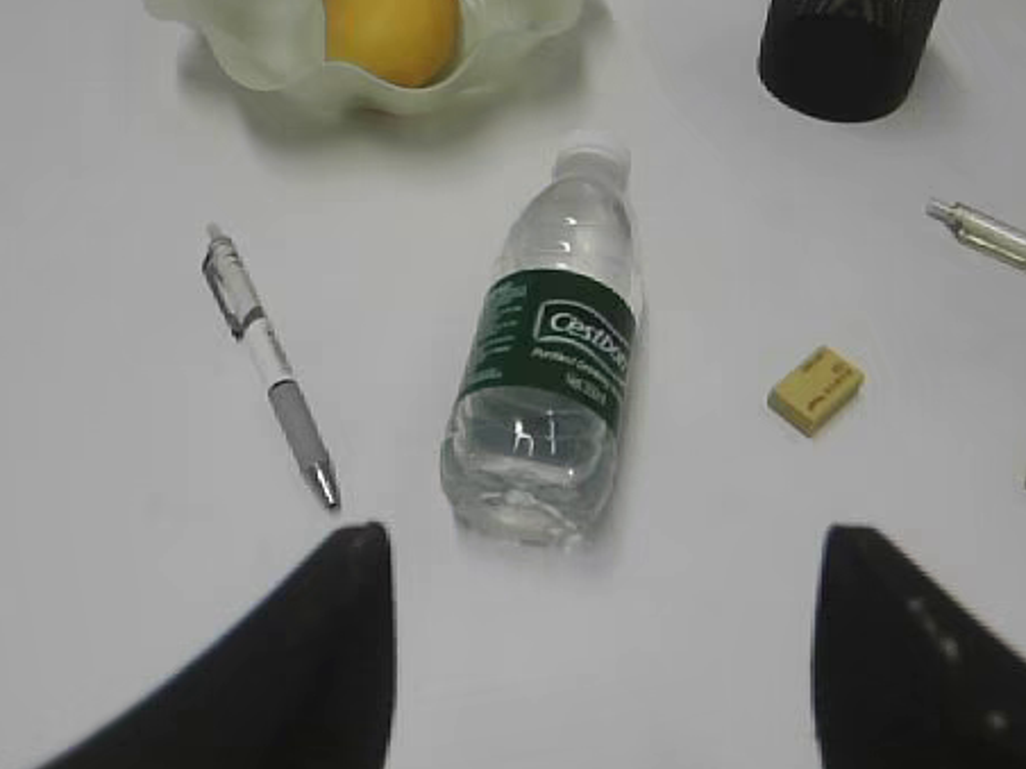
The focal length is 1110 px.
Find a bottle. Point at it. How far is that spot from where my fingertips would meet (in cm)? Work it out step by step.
Where the fingertips would meet: pixel (602, 633), depth ≈ 12.0 cm
Bottle: pixel (527, 454), depth ≈ 35.8 cm
Forward = object depth - fingertip depth = 35.8 - 12.0 = 23.8 cm
Right of the fingertips ≈ -1.9 cm
Down from the fingertips ≈ 1.3 cm
Distance = √(forward² + right² + down²) = √(23.8² + (-1.9)² + 1.3²) = 23.9 cm
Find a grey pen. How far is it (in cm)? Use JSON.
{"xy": [225, 273], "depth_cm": 45.8}
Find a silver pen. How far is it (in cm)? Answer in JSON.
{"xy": [1013, 246], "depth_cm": 48.0}
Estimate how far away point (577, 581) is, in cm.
37.9
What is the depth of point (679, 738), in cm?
34.7
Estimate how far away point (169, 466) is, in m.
0.402
